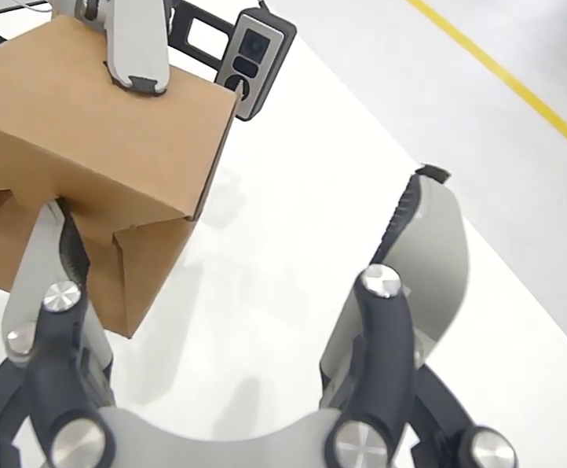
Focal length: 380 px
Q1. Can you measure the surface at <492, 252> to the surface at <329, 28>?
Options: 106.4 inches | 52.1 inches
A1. 52.1 inches

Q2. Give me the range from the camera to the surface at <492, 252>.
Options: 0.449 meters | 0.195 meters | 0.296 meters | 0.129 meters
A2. 0.449 meters

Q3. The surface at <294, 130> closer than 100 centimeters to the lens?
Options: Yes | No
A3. Yes

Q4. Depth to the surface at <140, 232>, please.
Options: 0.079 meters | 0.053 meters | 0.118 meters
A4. 0.118 meters

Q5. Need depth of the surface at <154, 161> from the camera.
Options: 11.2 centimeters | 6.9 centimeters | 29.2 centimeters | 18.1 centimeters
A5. 11.2 centimeters

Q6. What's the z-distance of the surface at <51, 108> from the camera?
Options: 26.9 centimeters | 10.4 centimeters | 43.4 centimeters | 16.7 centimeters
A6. 10.4 centimeters

